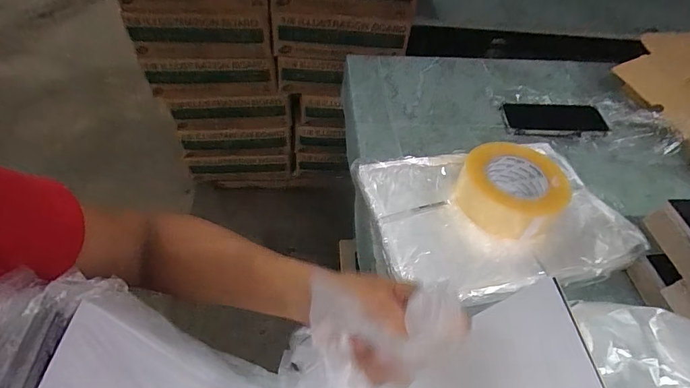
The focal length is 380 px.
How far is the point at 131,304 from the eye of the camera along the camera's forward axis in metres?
0.24

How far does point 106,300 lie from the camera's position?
0.23 metres

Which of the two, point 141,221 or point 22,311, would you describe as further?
point 141,221

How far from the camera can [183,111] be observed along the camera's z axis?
142.6 cm

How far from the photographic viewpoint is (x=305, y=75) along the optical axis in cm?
135.8

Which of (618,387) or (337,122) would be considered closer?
(618,387)

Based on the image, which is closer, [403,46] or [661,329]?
[661,329]

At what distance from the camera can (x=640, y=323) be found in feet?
1.20

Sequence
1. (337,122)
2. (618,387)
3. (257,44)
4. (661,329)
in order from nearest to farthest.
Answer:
1. (618,387)
2. (661,329)
3. (257,44)
4. (337,122)

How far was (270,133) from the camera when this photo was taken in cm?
147.5

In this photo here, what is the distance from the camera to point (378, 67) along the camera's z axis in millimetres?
846

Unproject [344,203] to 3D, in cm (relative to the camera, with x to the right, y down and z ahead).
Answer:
(-0.2, 4.1, 174.7)

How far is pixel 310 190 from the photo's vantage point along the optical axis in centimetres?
172.9

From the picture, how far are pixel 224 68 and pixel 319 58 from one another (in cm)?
33.8

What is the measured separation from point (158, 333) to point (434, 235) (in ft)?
1.07

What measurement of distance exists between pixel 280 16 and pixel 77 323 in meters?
1.22

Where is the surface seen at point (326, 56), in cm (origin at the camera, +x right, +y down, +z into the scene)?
(-6.2, -45.8, 127.5)

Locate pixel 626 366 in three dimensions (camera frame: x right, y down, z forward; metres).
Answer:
(0.248, 0.152, 0.338)

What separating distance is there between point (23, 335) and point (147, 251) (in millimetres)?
165

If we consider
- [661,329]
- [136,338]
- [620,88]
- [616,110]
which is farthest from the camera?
[620,88]

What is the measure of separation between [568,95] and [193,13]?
1100mm

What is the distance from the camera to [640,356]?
1.119 ft

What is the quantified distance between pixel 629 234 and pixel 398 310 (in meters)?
0.41
